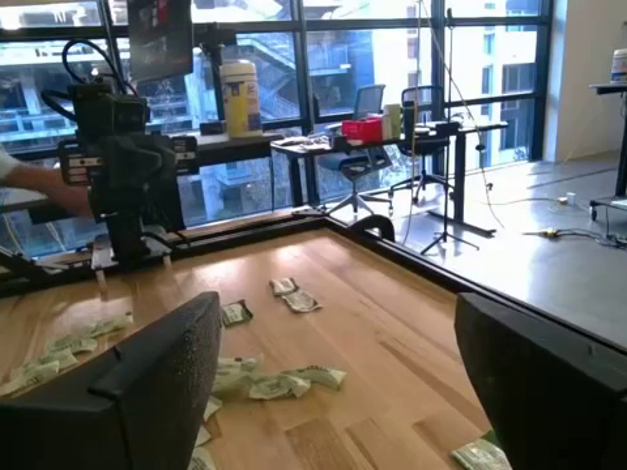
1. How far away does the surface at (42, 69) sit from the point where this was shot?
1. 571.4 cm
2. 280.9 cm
2
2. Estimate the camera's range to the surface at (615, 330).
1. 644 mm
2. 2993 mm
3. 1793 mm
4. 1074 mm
3
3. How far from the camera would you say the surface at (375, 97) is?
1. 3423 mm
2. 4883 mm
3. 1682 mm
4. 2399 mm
1
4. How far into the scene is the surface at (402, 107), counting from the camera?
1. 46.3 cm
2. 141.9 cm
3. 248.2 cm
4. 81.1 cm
3
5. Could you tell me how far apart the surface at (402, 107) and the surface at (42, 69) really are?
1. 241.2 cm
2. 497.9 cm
1
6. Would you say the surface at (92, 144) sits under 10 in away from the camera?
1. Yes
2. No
2
